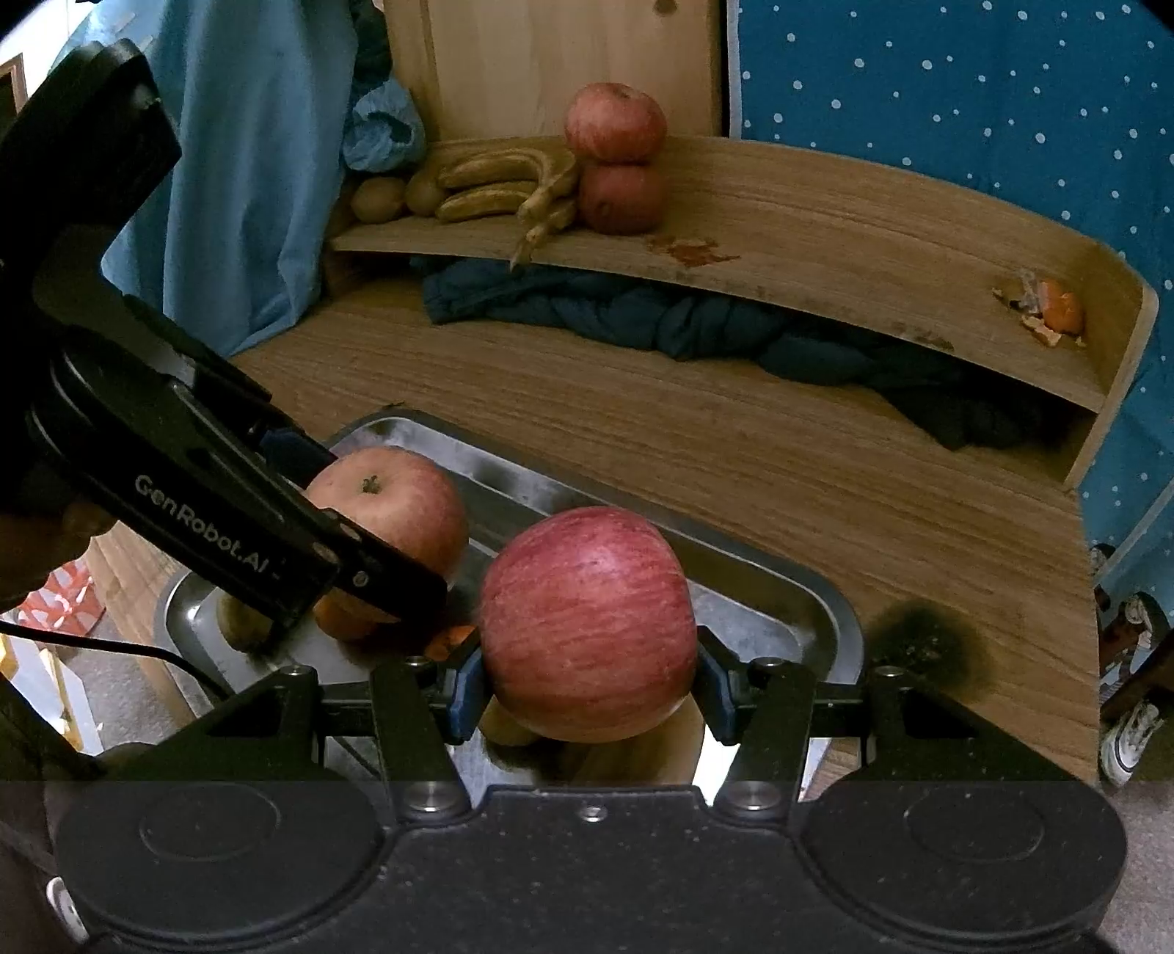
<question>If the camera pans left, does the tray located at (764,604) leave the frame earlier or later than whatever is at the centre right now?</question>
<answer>earlier</answer>
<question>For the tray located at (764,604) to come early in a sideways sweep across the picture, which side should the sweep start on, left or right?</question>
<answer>right</answer>
